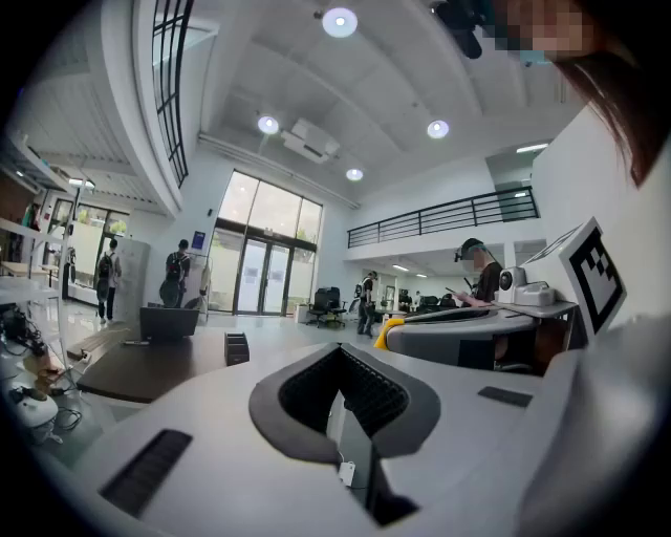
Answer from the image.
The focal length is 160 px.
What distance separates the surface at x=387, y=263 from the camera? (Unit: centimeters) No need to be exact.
Approximately 647 centimeters.

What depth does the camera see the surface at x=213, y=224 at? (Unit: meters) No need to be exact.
Approximately 3.64 meters.

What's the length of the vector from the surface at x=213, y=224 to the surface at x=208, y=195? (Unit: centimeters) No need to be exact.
About 87 centimeters, straight-line.

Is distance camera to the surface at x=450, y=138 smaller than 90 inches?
no

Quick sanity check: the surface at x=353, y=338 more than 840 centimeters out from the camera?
no

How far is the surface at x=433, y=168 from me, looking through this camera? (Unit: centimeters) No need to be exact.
That's 429 centimeters.

